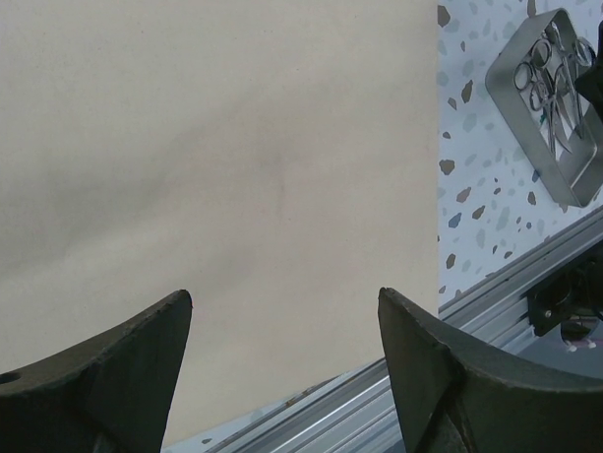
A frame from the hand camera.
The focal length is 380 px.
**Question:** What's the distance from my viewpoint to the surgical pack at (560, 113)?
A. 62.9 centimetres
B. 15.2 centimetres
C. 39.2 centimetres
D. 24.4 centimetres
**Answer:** C.

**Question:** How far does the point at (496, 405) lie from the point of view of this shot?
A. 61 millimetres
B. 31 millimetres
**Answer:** A.

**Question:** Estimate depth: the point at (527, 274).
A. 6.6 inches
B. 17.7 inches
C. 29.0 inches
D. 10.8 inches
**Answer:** B.

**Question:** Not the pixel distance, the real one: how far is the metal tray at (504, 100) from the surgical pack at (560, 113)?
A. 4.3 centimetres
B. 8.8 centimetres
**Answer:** B.

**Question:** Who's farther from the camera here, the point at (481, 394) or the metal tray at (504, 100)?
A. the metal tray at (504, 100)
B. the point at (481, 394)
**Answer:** A.

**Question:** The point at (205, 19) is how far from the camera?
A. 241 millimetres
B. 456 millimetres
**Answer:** A.

